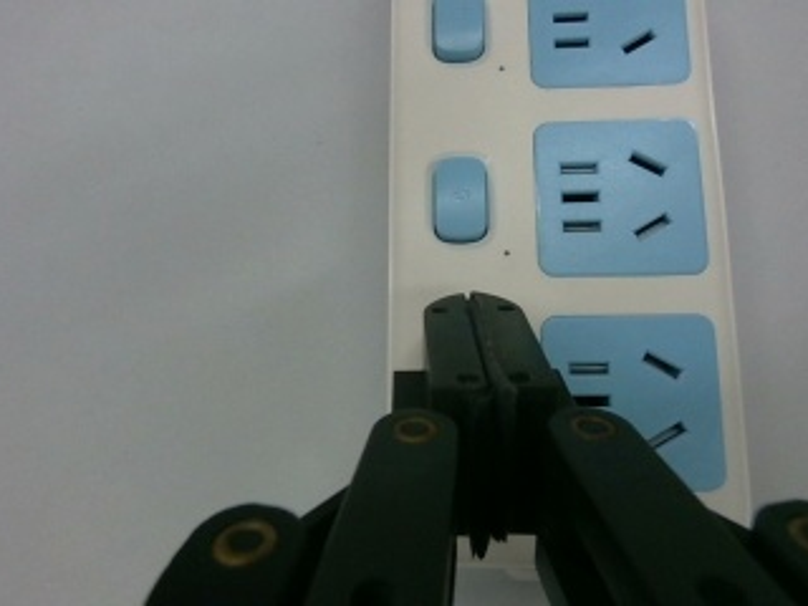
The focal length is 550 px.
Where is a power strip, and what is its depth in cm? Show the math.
Pixel: (559, 205)
Edges: (392, 261), (728, 261)
Size in the image = 728 − 392 = 336 px
Real size ≈ 6.9 cm
Depth = focal length × real size ÷ size in the image = 550 × 6.9 ÷ 336 = 11.3 cm
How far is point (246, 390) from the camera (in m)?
0.14
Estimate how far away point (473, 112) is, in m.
0.12
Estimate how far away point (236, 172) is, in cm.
15.5
